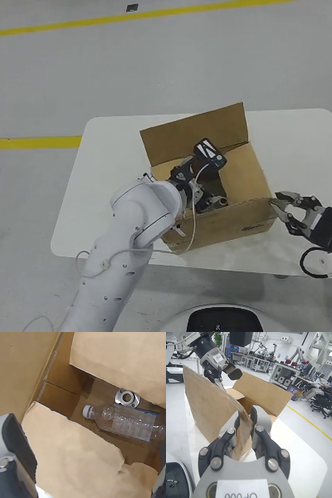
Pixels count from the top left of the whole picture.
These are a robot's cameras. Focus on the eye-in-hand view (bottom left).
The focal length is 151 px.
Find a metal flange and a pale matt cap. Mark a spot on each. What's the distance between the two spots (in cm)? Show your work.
Metal flange: pixel (127, 398), depth ≈ 34.6 cm
Pale matt cap: pixel (87, 411), depth ≈ 33.2 cm
Difference in the image plane ≈ 9.6 cm
Depth difference = 34.6 − 33.2 = 1.4 cm
Distance = √(difference in the image plane² + depth difference²) = √(9.6² + 1.4²) = 9.7 cm
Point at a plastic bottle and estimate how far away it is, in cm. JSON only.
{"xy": [128, 426], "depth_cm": 31.5}
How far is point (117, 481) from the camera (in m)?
0.19
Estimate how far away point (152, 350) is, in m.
0.20
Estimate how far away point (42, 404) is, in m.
0.25
